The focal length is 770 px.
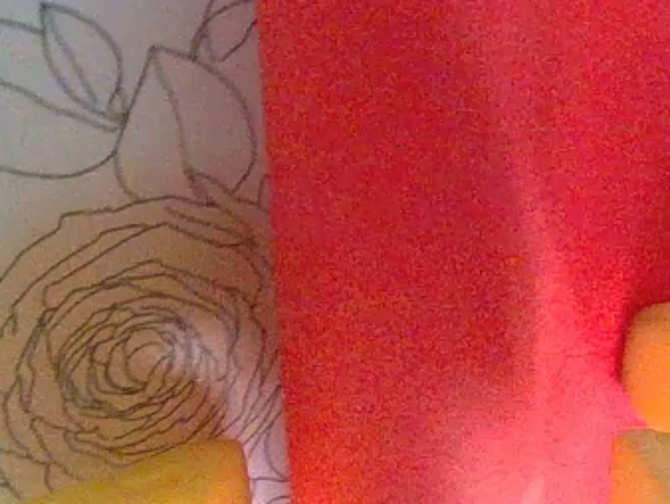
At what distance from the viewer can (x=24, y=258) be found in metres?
0.08

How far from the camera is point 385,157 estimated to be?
9.1 centimetres

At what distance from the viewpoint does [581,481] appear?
4.72 inches

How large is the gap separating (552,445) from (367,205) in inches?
1.94

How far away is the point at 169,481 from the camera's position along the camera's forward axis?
0.08 metres

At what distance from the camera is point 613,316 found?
111mm

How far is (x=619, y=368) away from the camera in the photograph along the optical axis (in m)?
0.12

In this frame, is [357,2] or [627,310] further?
[627,310]

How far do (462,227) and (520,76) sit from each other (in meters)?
0.02

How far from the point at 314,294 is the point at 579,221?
0.04 meters

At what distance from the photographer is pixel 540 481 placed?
0.12 metres

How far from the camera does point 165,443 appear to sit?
97 millimetres

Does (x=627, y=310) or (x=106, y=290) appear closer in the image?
(x=106, y=290)

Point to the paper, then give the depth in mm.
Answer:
(548, 110), 95 mm

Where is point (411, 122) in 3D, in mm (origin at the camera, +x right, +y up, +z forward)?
(9, 15, 90)

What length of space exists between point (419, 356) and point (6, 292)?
1.93 inches

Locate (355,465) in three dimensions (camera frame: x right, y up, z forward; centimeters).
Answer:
(0.3, -2.8, 10.6)
